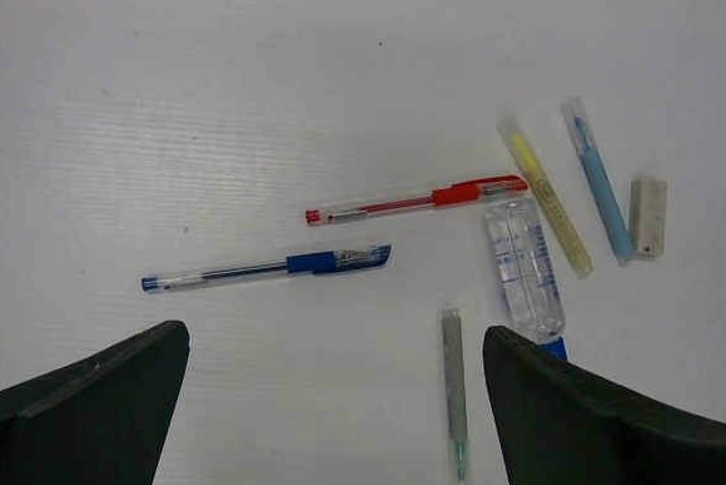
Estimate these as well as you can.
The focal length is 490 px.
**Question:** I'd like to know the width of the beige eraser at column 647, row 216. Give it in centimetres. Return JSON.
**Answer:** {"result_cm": 2.3}

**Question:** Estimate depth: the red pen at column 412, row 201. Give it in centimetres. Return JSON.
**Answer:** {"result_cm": 31.3}

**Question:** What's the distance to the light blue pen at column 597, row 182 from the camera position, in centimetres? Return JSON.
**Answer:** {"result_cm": 33.7}

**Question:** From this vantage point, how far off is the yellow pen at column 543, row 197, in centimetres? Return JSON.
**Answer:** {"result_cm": 32.9}

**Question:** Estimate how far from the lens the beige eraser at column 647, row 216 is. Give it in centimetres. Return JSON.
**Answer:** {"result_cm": 33.7}

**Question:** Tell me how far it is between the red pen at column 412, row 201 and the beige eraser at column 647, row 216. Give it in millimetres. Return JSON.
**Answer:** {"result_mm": 169}

